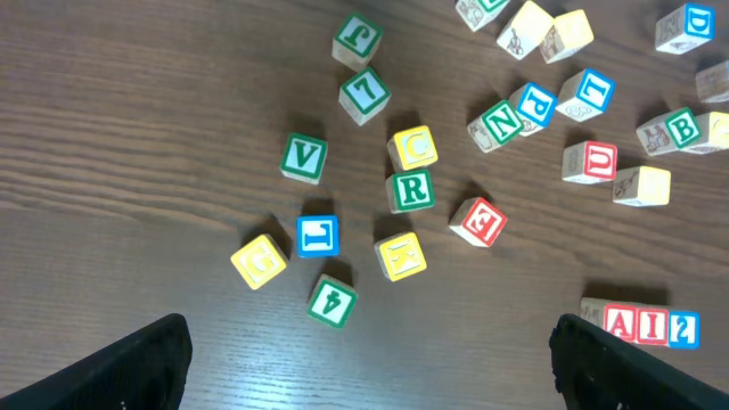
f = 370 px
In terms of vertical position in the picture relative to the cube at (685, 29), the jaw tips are further down.
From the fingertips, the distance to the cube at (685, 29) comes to 42 centimetres.
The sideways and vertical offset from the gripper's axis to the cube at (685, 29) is 29 centimetres to the right and 7 centimetres up.
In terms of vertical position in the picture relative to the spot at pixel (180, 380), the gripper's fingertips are further up.
